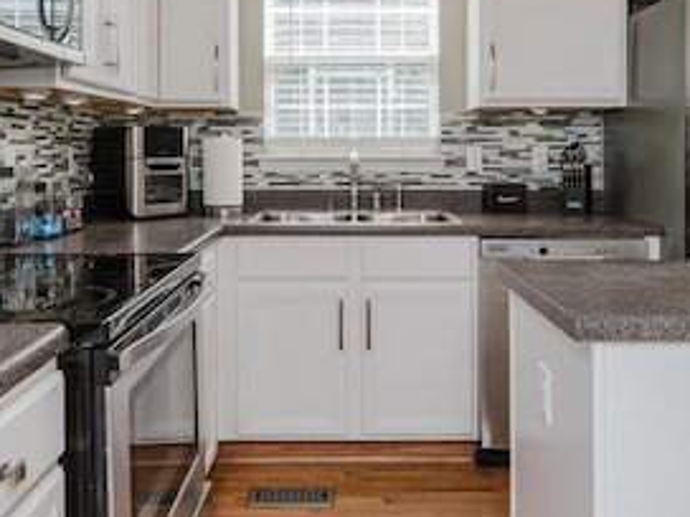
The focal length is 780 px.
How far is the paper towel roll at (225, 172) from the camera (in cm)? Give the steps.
Opposite edges: (223, 133), (223, 211)
Actual size ≈ 33.0 cm
Size in the image = 211 − 133 = 78 px
Depth = focal length × actual size / size in the image = 780 × 33.0 / 78 = 330.0 cm
